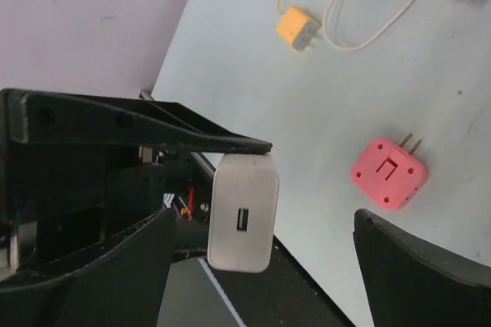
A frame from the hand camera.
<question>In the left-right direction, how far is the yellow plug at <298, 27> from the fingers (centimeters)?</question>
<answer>Right by 4.0 centimeters</answer>
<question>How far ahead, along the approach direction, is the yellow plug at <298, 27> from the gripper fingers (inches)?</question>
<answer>Approximately 12.7 inches</answer>
